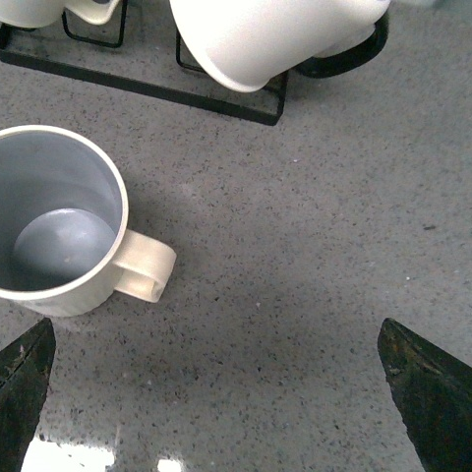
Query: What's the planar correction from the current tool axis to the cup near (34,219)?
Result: Left by 10.6cm; down by 5.2cm.
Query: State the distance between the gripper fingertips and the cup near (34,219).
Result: ~20.1cm.
